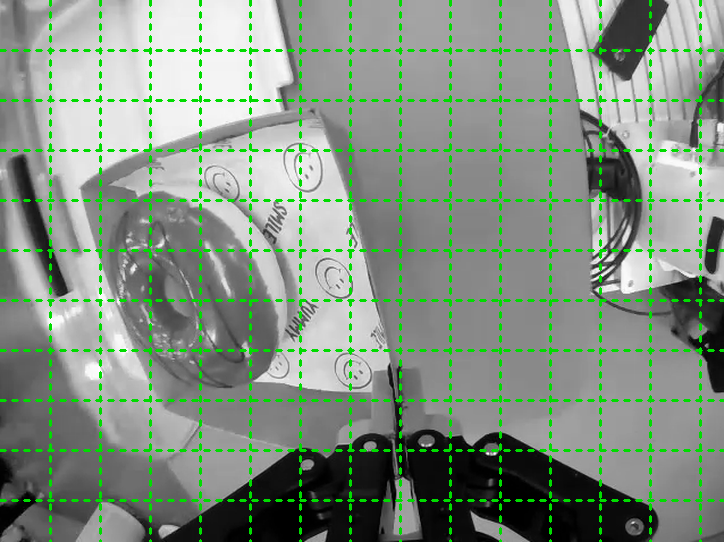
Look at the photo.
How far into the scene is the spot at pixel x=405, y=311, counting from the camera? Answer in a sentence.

Along the camera's viewing axis, the spot at pixel x=405, y=311 is 41.5 centimetres out.

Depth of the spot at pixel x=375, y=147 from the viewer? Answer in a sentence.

In this image, the depth of the spot at pixel x=375, y=147 is roughly 36.2 centimetres.

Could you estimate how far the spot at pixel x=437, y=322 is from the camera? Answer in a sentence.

From the viewpoint of this photo, the spot at pixel x=437, y=322 is 42.0 centimetres away.

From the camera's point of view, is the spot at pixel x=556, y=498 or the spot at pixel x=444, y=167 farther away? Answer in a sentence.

In terms of distance to the camera, between the spot at pixel x=444, y=167 and the spot at pixel x=556, y=498 the larger belongs to the spot at pixel x=444, y=167.

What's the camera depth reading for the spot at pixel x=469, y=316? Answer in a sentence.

Along the camera's viewing axis, the spot at pixel x=469, y=316 is 41.7 centimetres out.

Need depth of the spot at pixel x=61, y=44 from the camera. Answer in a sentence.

Along the camera's viewing axis, the spot at pixel x=61, y=44 is 29.6 centimetres out.

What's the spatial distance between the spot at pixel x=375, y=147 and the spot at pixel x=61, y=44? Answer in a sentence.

The real-world distance between the spot at pixel x=375, y=147 and the spot at pixel x=61, y=44 is approximately 34.9 centimetres.

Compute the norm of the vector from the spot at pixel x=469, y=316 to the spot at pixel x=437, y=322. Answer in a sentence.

The spot at pixel x=469, y=316 and the spot at pixel x=437, y=322 sit about 3.4 centimetres from each other.

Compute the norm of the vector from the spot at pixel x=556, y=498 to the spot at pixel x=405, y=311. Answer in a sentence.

The 3D distance between the spot at pixel x=556, y=498 and the spot at pixel x=405, y=311 comes to 33.9 centimetres.

